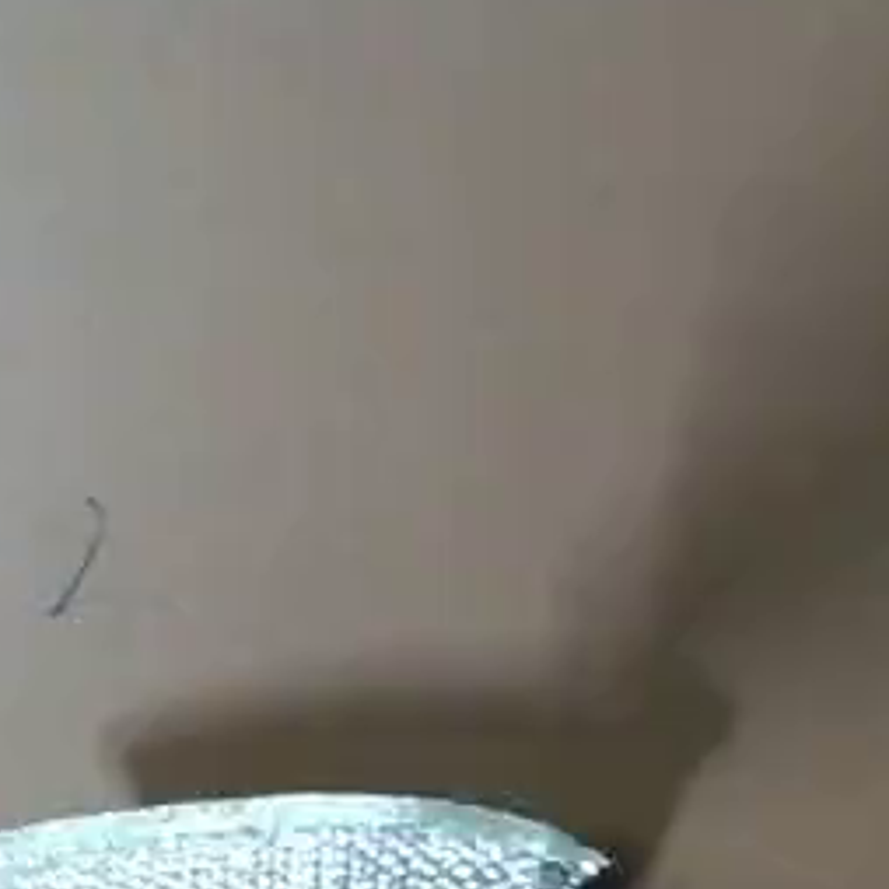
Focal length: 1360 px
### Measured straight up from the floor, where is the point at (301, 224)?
Roughly 0.0 centimetres

